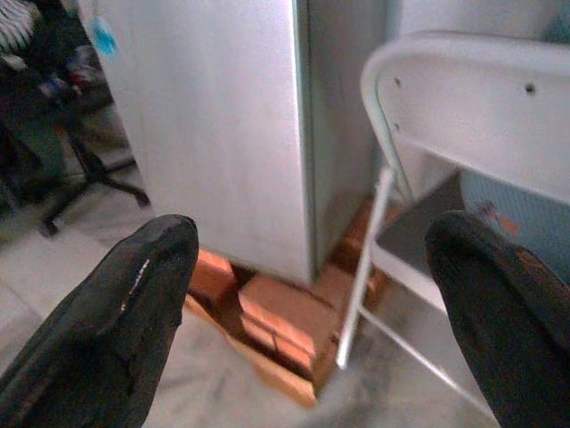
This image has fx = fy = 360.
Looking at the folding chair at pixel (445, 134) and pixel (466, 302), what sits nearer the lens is pixel (466, 302).
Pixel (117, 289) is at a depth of 6.3 cm.
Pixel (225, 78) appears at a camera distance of 56.9 cm.
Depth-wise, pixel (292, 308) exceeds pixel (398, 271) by 20.1 cm.
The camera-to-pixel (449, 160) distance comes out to 45.2 cm.
